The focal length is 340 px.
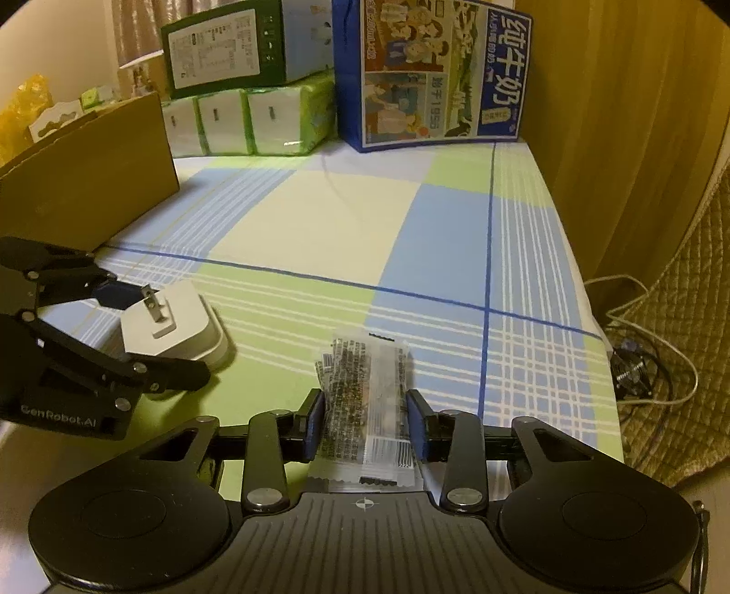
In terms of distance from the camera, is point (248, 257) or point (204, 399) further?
point (248, 257)

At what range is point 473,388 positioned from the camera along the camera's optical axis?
17.8 cm

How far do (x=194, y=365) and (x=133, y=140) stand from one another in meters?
0.280

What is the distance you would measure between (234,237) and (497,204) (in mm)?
256

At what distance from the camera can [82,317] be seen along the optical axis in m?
0.213

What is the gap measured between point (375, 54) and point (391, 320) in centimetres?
32.2

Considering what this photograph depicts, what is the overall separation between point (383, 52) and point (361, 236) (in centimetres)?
24.7

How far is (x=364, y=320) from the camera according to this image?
21.3 centimetres

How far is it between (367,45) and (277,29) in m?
0.108

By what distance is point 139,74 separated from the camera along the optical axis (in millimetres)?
363

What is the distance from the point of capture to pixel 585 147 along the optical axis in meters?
0.471

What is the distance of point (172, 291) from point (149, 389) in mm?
73

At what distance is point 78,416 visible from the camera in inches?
3.52

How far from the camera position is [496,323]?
21.0 centimetres

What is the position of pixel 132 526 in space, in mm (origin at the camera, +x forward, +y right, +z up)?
(40, -40, -36)

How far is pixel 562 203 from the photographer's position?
1.853 feet

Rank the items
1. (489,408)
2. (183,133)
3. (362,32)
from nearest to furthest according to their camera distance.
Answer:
(489,408) → (362,32) → (183,133)

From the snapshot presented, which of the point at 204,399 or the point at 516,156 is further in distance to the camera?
the point at 516,156

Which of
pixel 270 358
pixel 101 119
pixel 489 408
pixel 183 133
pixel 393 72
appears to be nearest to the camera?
pixel 489 408

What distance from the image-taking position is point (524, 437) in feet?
0.249

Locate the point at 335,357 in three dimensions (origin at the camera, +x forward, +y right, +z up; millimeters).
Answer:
(147, -12, -18)

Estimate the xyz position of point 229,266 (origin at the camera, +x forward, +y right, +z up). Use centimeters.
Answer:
(25.2, -10.6, 3.9)

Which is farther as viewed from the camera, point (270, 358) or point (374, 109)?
point (374, 109)
